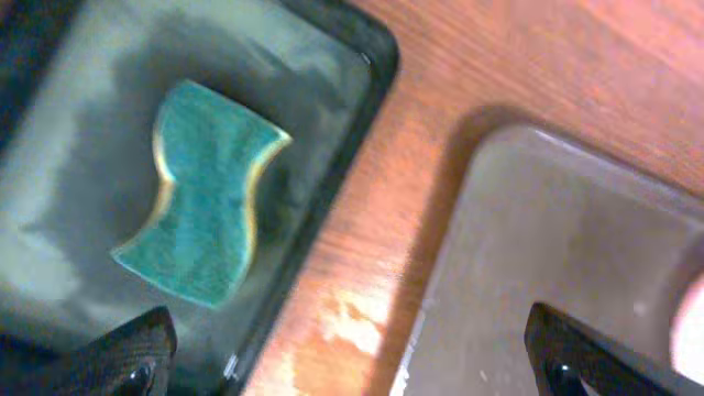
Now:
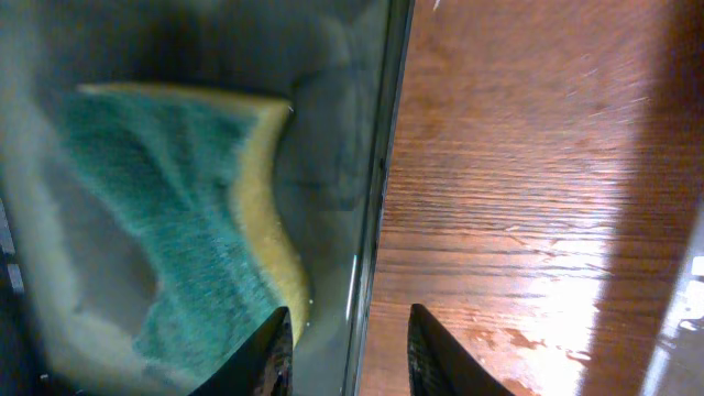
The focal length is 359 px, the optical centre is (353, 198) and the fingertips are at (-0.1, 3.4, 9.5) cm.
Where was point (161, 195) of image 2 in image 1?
[207, 156]
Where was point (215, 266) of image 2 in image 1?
[216, 210]
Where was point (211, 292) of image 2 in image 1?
[206, 226]
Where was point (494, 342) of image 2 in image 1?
[339, 311]
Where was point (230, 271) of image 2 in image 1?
[223, 217]
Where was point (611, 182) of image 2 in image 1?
[414, 226]
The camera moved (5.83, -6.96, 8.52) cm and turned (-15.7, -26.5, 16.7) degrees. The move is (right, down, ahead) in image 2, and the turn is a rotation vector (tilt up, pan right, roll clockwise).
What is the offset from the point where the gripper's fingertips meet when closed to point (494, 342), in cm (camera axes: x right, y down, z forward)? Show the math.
In image 1: (339, 311)
Lens distortion: small
Corrected for the turn = (339, 311) rotated by (15.7, 26.5, -16.7) degrees = (532, 189)
Parallax in y = 189 − 342 = -153 px
Pixels from centre = 189 − 198 = -9 px
Depth = (focal length × move down − pixels from centre × move ahead) ÷ parallax = (359 × (-6.96) − (-9) × 8.52) ÷ (-153) = (-2498.64 − (-76.68)) ÷ (-153) = -2421.96 ÷ (-153) = 15.8 cm
Right of the camera = (x − centre x) × depth ÷ focal length = (494 − 353) × 15.8 ÷ 359 = 6.2 cm
Down from the camera = (y − centre y) × depth ÷ focal length = (342 − 198) × 15.8 ÷ 359 = 6.3 cm
Offset = (right, down, depth) − fingertips = (6.2, 6.3, 15.8) − (-0.1, 3.4, 9.5) = (6.3, 2.9, 6.3) cm
Between the fingers? no
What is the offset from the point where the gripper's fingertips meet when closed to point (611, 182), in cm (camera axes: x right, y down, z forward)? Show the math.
In image 1: (414, 226)
Lens distortion: small
Corrected for the turn = (414, 226) rotated by (15.7, 26.5, -16.7) degrees = (609, 68)
Parallax in y = 68 − 182 = -114 px
Pixels from centre = 68 − 198 = -130 px
Depth = (focal length × move down − pixels from centre × move ahead) ÷ parallax = (359 × (-6.96) − (-130) × 8.52) ÷ (-114) = (-2498.64 − (-1107.6)) ÷ (-114) = -1391.04 ÷ (-114) = 12.2 cm
Right of the camera = (x − centre x) × depth ÷ focal length = (611 − 353) × 12.2 ÷ 359 = 8.8 cm
Down from the camera = (y − centre y) × depth ÷ focal length = (182 − 198) × 12.2 ÷ 359 = -0.5 cm
Offset = (right, down, depth) − fingertips = (8.8, -0.5, 12.2) − (-0.1, 3.4, 9.5) = (8.9, -3.9, 2.7) cm
Between the fingers? no
